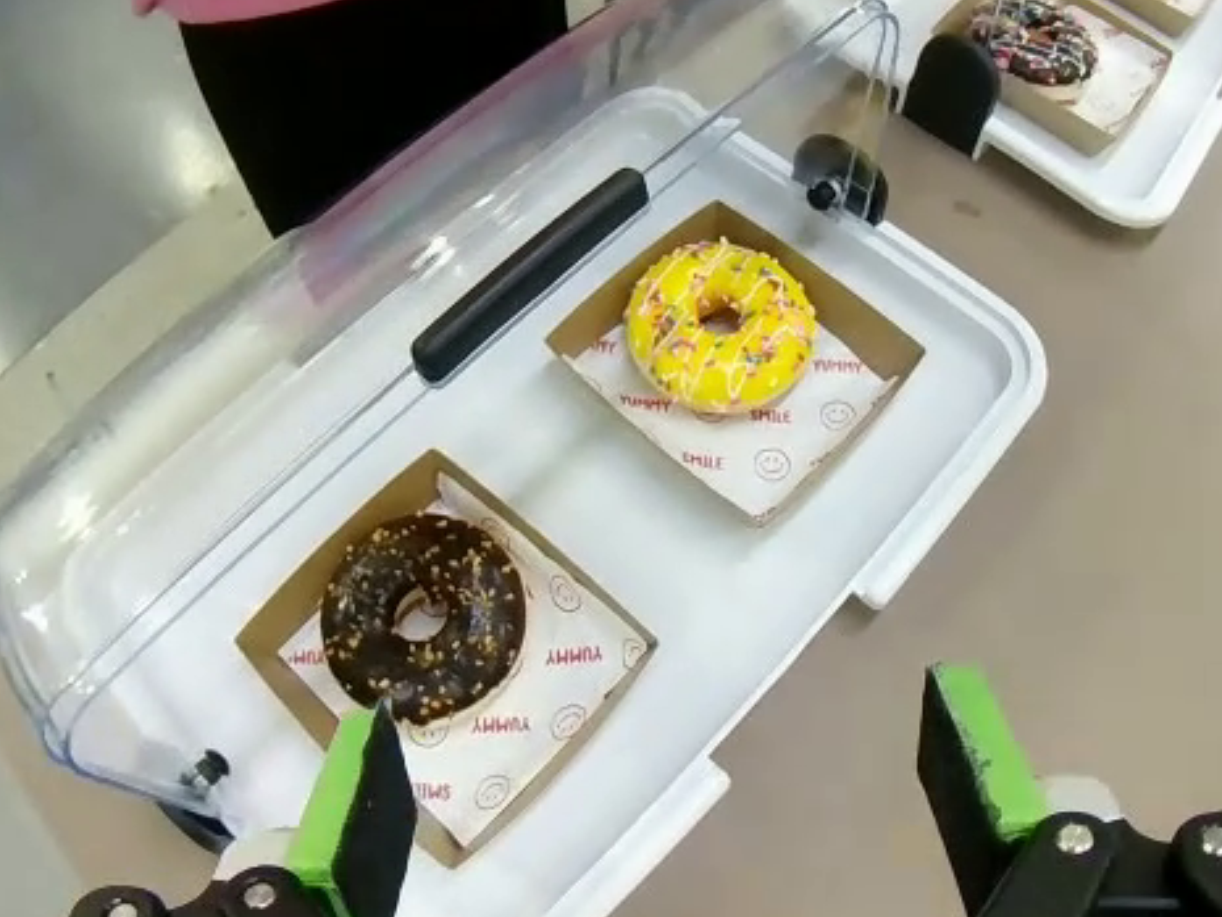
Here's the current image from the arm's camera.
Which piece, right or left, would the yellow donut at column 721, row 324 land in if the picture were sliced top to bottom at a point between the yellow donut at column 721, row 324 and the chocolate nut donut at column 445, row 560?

right

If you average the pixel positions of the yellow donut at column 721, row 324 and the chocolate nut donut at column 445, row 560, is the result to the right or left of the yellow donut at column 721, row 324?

left

